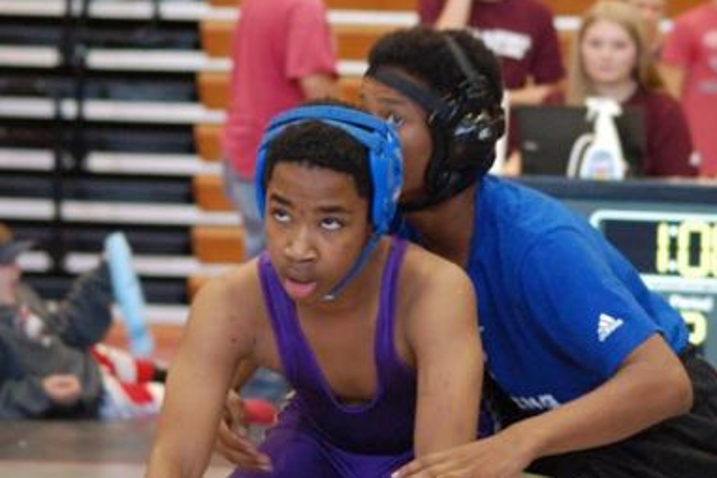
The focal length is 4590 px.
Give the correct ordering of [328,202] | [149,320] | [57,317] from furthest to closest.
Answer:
[149,320] > [57,317] > [328,202]

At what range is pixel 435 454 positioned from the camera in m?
7.45

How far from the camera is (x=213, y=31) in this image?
25844 mm

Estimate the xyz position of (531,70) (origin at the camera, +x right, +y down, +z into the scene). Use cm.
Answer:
(71, -69, 1887)

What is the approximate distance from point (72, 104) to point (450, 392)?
1838 cm

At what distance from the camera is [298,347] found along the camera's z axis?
26.0 ft

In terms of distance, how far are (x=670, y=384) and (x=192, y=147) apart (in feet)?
59.6

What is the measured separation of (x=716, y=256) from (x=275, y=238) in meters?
8.11

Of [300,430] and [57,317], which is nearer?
[300,430]

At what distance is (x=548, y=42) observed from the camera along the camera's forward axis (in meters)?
18.8

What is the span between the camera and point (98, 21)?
2605 cm

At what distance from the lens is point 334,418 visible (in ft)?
27.0

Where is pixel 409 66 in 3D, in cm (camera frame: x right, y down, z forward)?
(9, -30, 807)

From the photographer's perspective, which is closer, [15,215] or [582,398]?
[582,398]

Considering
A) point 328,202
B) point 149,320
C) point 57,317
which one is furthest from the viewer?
point 149,320

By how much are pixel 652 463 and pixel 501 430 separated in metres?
0.29

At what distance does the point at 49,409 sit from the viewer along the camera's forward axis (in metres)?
17.0

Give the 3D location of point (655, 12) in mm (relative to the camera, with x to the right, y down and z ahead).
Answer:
(1367, -1042, 21077)

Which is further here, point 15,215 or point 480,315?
point 15,215

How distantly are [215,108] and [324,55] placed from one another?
24.0 ft

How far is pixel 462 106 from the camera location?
804 centimetres

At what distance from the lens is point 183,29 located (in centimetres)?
2618

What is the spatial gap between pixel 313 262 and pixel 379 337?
384 millimetres
